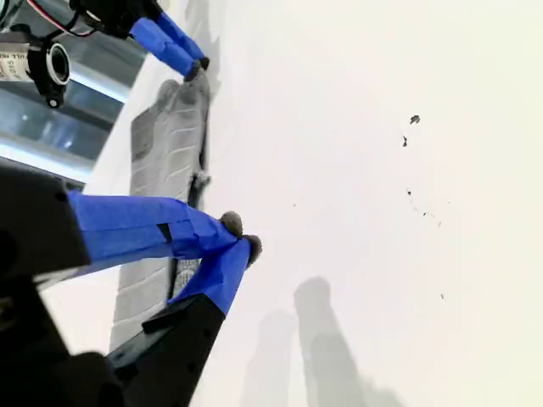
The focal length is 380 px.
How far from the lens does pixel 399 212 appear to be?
133 mm

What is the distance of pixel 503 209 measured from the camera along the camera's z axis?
0.106 metres

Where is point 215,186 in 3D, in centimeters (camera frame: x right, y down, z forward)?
(-3.9, -1.1, 25.2)

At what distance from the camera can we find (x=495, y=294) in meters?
0.102

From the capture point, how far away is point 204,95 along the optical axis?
324 millimetres

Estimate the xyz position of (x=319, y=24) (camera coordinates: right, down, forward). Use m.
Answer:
(0.025, -0.100, 0.216)

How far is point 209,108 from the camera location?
30.7 cm

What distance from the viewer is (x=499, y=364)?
9.6cm

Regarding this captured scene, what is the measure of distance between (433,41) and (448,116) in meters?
0.035

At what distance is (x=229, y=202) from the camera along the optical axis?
23.0 cm

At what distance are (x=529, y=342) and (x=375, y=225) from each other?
0.193ft

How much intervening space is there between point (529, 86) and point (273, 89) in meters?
0.147

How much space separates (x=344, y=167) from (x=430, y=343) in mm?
77

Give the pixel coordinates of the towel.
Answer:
(170, 144)

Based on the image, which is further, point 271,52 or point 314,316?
point 271,52

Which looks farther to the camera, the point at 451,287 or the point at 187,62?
the point at 187,62

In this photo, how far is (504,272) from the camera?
0.333 ft

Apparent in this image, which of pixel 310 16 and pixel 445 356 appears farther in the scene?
pixel 310 16
